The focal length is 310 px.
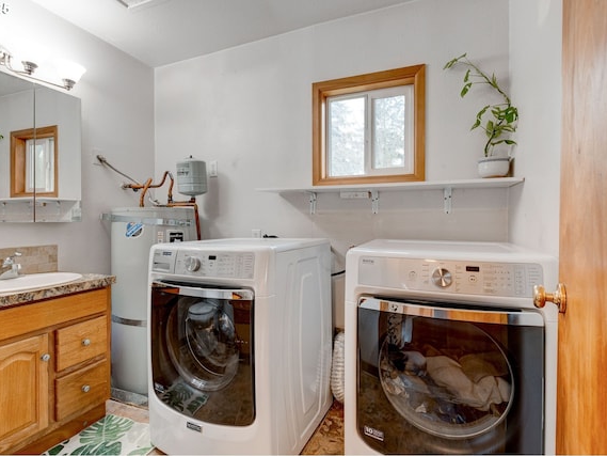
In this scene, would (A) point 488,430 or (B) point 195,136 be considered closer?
(A) point 488,430

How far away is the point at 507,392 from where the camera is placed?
3.35 ft

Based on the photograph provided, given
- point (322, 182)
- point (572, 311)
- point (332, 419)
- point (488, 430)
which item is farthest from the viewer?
point (322, 182)

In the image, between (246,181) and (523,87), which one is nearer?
(523,87)

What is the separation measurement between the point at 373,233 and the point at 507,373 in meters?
1.13

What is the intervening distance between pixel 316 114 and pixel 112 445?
2.25 meters

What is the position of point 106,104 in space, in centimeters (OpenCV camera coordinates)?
(-146, -91, 232)

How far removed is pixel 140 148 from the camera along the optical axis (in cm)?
259

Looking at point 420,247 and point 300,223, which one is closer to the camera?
point 420,247

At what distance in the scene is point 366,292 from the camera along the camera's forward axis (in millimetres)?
1204

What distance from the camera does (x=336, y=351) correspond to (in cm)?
193

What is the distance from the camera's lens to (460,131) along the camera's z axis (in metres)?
1.85

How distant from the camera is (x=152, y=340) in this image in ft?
5.01

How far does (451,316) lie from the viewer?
105cm

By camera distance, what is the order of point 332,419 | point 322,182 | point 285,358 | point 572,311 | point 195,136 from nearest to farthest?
1. point 572,311
2. point 285,358
3. point 332,419
4. point 322,182
5. point 195,136

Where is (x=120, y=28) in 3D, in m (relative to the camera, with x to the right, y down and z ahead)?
(-1.26, -1.37, 2.16)

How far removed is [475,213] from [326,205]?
0.90 m

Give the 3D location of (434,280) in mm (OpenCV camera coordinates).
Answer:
(454, 180, 1088)

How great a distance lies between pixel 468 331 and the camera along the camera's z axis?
105 centimetres

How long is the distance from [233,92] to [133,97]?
0.83 meters

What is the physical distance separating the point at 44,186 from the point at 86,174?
0.31m

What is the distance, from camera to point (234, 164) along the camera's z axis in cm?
244

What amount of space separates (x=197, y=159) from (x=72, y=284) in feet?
4.26
